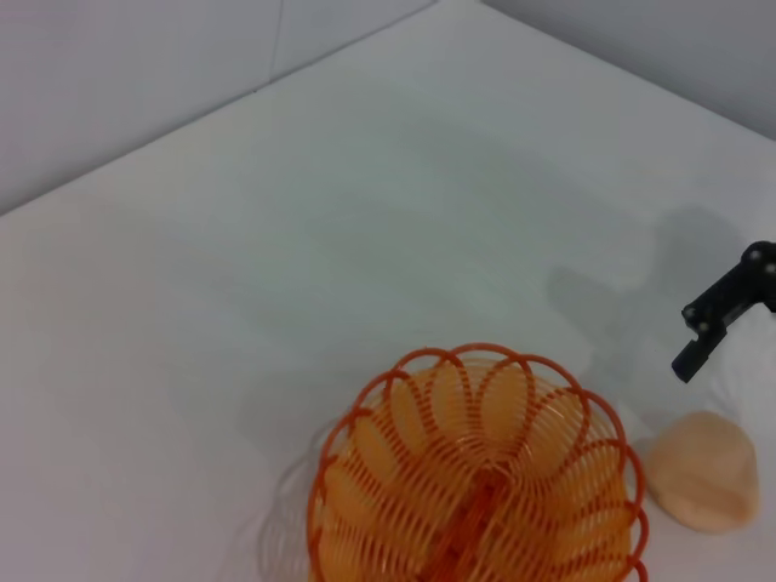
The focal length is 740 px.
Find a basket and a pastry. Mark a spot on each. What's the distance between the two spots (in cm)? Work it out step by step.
Basket: pixel (478, 473), depth ≈ 35.8 cm
Pastry: pixel (702, 471), depth ≈ 37.5 cm
Difference in the image plane ≈ 11.5 cm
Depth difference = 37.5 - 35.8 = 1.7 cm
Straight-line distance = √(difference in the image plane² + depth difference²) = √(11.5² + 1.7²) = 11.6 cm
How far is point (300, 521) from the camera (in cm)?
33.0
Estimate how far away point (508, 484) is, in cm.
35.9
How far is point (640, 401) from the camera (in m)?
0.44
